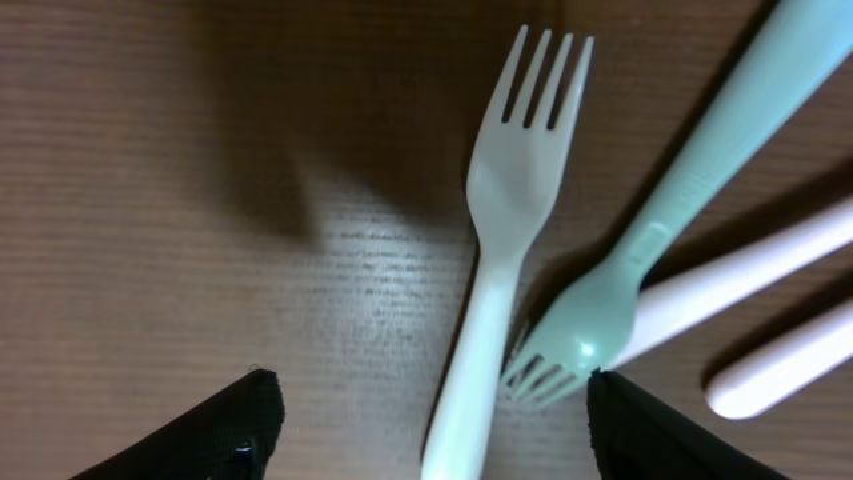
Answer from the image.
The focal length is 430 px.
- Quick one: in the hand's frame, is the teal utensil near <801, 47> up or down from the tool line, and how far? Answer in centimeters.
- Up 6.8 centimeters.
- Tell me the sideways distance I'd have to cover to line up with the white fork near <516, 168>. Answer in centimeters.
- Right 2.5 centimeters.
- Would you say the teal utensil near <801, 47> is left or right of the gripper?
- Right.
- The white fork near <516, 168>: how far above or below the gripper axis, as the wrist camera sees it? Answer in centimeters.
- Up 3.7 centimeters.
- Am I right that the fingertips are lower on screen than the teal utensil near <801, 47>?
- Yes.
